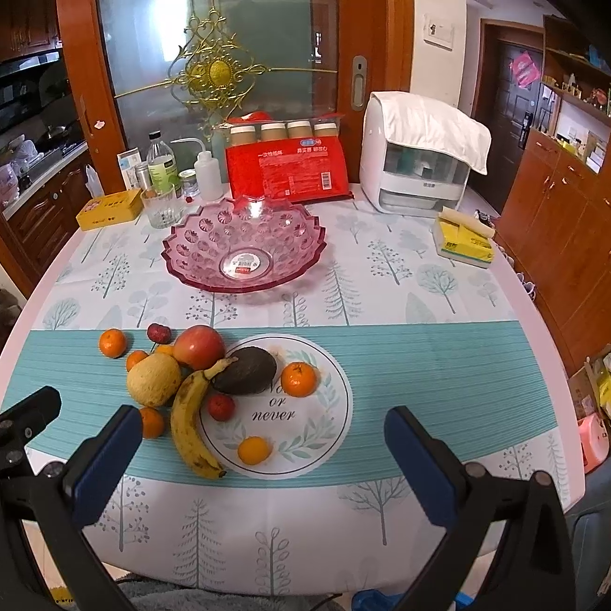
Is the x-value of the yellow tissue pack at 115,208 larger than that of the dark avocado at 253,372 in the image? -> no
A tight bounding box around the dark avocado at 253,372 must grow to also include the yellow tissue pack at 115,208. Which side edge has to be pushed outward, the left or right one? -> left
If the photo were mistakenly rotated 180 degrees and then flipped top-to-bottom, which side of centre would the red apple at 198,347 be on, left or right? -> right
